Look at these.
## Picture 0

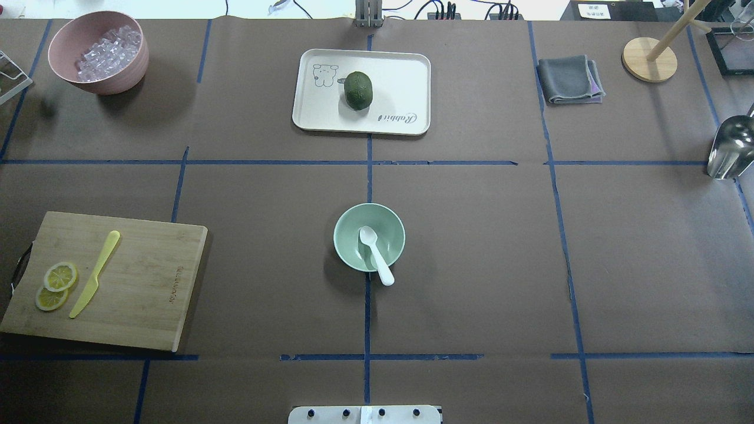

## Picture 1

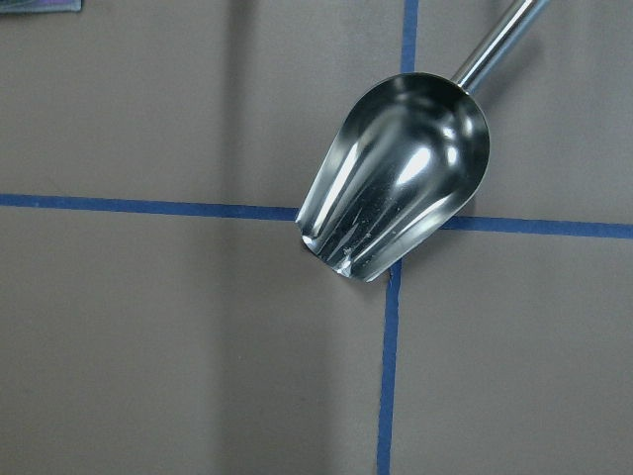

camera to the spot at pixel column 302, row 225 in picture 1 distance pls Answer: 33.1 cm
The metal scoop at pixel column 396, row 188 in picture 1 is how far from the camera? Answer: 31.5 cm
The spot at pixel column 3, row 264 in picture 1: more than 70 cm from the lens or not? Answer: no
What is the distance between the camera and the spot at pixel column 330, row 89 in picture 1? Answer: 34.4 cm
